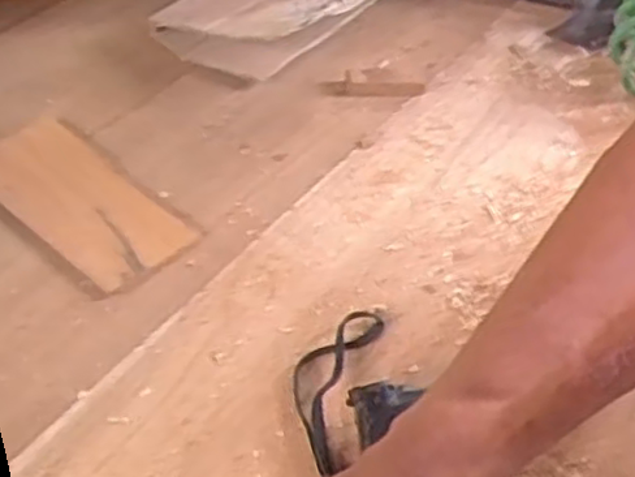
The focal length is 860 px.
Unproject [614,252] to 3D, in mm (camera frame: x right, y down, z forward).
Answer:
(108, 5, 308)

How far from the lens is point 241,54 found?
676mm

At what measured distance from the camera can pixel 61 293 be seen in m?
0.530

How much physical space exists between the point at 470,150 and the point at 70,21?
0.341 m

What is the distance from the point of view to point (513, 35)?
78.2cm

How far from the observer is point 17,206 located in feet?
1.879

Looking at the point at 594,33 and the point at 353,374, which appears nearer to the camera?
the point at 353,374

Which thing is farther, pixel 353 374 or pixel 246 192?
pixel 246 192

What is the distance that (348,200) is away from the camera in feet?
1.997

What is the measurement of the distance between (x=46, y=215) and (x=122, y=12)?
0.745 feet

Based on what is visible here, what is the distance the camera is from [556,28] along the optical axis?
0.792 meters

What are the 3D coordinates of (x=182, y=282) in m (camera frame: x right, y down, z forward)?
(-0.084, 0.027, 0.542)

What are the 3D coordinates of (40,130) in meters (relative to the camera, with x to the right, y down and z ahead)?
(-0.200, -0.078, 0.632)

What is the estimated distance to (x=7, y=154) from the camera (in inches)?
23.89

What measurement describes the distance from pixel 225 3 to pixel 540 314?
0.487m

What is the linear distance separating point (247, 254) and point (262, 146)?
0.108 meters

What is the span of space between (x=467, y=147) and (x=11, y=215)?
1.094ft

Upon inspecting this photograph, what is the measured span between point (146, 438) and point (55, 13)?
39.5cm

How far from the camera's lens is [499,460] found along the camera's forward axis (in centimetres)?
31.6

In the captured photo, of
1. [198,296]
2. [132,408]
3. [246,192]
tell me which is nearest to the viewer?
[132,408]

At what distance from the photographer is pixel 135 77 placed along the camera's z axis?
688 millimetres

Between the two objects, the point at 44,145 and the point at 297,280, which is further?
the point at 44,145

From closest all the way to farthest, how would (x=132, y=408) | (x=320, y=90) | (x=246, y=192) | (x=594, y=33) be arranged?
(x=132, y=408), (x=246, y=192), (x=320, y=90), (x=594, y=33)
